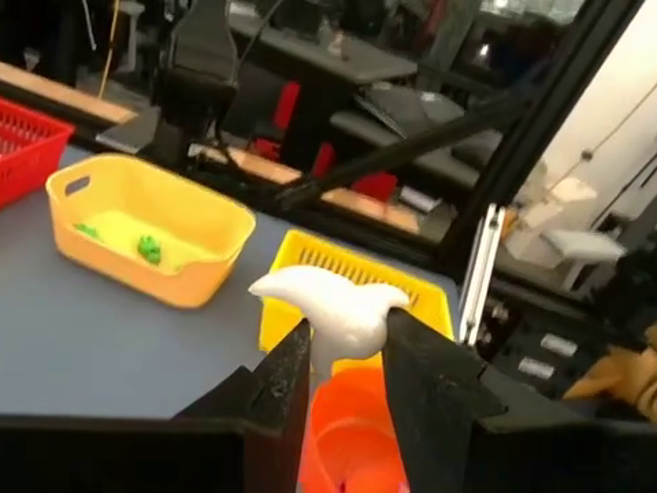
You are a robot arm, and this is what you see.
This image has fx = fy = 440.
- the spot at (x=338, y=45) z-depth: 0.86 m
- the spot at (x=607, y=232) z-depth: 2.84 m
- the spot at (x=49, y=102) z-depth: 0.54 m
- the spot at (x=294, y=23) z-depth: 0.91 m
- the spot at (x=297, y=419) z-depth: 0.08 m
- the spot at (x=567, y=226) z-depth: 2.89 m
